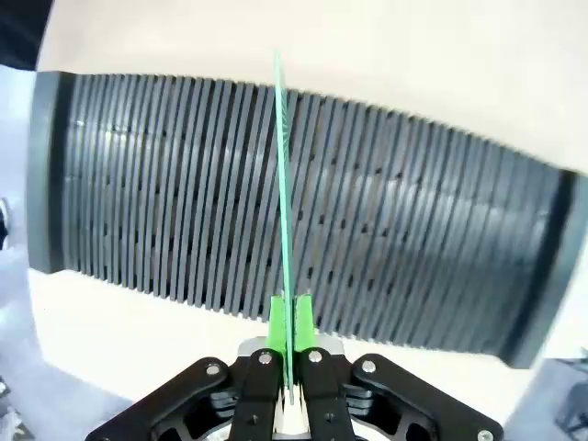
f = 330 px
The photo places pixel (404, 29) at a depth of 9 inches.
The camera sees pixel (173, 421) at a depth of 3 inches.
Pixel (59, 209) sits 9 inches from the camera.
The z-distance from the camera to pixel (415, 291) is 10 inches.
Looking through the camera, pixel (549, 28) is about 8 inches away.
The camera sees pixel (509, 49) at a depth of 9 inches.
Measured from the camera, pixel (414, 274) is 10 inches away.
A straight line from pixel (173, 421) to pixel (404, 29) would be 11 inches long.
